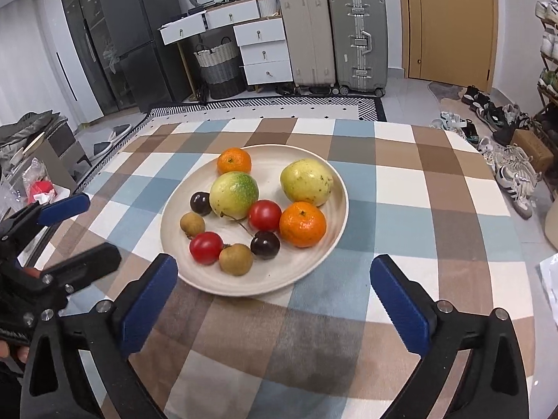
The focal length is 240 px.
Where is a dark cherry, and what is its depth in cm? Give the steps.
Position in the image: (265, 245)
Opposite edges: (252, 238), (278, 251)
Apparent size = √((278 − 252)² + (251 − 238)²) = 29 px
Actual size ≈ 3.0 cm
Depth = focal length × actual size / apparent size = 240 × 3.0 / 29 = 24.8 cm
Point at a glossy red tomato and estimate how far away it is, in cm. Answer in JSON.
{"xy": [207, 247], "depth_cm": 23.9}
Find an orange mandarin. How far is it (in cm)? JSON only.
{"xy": [302, 224], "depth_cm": 23.0}
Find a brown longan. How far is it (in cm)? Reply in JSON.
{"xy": [192, 224], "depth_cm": 26.5}
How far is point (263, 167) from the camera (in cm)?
35.2
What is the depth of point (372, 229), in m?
0.254
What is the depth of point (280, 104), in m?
1.773
